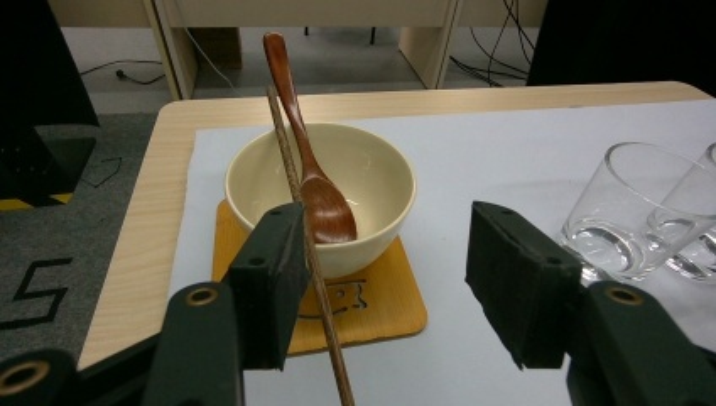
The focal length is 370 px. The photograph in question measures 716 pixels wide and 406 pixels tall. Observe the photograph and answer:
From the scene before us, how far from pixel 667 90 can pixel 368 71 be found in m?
1.568

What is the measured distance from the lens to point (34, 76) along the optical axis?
106.7 cm

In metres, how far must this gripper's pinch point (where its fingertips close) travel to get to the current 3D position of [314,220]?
0.134

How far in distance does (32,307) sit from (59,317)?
0.269ft

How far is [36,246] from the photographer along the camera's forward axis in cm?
103.1

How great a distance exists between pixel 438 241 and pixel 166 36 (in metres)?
1.544

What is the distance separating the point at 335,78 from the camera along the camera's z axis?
1.903m

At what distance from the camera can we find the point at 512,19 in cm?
160.8

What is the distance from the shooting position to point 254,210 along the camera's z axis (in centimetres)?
25.6

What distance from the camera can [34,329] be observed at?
86.7 centimetres

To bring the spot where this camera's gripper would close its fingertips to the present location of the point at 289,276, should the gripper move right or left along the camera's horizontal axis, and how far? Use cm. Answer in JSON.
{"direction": "left", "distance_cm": 2.5}

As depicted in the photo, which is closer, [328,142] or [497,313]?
[497,313]

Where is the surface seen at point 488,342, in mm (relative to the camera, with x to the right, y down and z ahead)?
(85, 90, 236)

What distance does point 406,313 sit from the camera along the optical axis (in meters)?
0.243

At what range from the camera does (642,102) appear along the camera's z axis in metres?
0.534

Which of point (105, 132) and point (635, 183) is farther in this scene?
point (105, 132)

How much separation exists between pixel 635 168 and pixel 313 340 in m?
0.260

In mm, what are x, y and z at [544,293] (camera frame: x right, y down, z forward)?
(36, 17, 70)

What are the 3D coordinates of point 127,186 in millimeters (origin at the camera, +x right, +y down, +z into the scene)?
(-773, -57, 1225)

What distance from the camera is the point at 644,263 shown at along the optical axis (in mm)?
240

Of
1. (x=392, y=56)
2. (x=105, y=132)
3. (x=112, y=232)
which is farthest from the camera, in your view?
(x=392, y=56)

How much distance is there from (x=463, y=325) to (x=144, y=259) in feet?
0.802

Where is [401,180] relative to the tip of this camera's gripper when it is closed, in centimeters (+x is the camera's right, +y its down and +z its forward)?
(2.1, -2.4, 14.2)

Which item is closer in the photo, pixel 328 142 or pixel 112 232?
pixel 328 142

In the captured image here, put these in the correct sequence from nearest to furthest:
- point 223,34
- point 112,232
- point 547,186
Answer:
point 547,186
point 112,232
point 223,34

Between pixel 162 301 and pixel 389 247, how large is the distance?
169 mm

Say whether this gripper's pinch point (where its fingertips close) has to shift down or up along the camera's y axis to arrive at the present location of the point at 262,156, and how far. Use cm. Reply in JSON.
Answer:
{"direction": "up", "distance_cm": 4.2}
